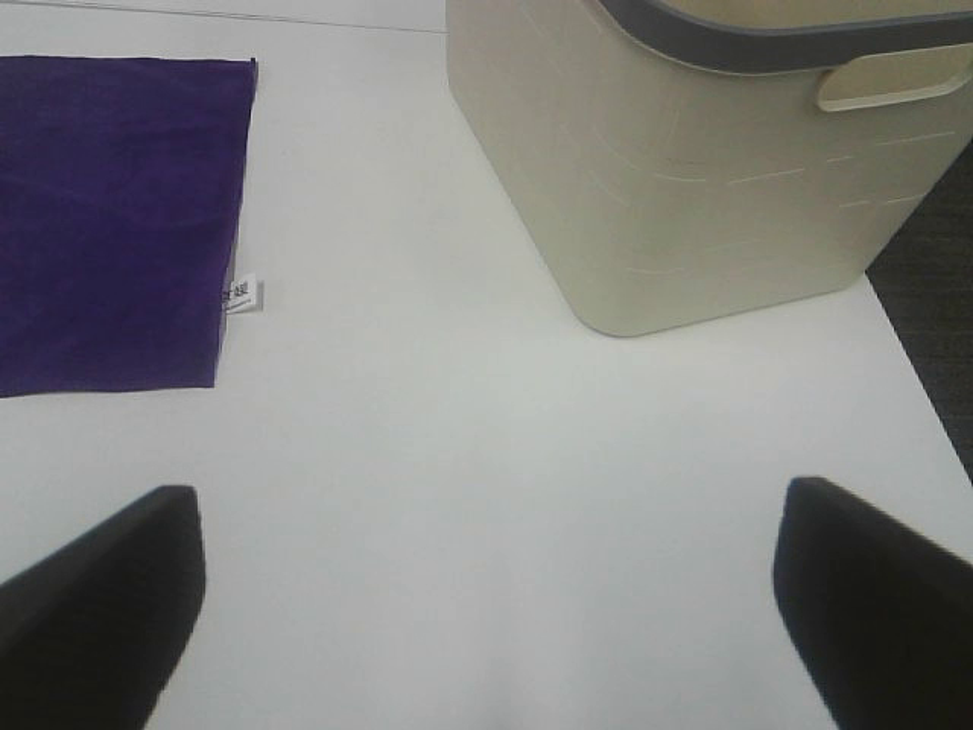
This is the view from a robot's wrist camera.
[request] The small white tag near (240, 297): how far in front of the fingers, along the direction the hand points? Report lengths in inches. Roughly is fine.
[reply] In the gripper's forward direction, the gap from the tips to the small white tag near (240, 297) measures 13 inches.
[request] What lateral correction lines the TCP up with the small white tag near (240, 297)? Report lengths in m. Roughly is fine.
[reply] To be in line with the small white tag near (240, 297), the fingertips should slide 0.14 meters left.
